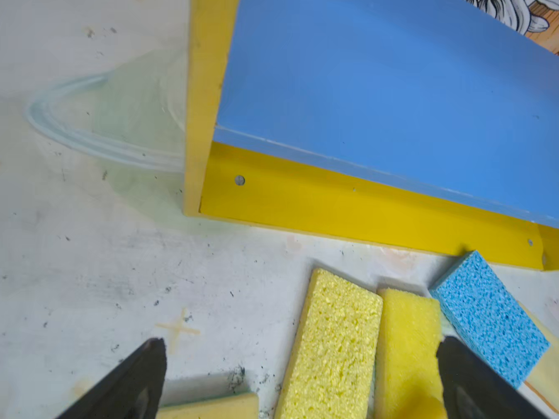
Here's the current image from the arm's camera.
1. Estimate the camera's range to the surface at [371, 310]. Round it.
27 centimetres
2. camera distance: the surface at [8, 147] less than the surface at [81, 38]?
Yes
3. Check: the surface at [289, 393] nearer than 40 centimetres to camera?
Yes
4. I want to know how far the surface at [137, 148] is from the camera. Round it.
26 centimetres
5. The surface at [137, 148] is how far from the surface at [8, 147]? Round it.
9 centimetres
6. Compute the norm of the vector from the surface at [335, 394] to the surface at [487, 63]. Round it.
30 centimetres
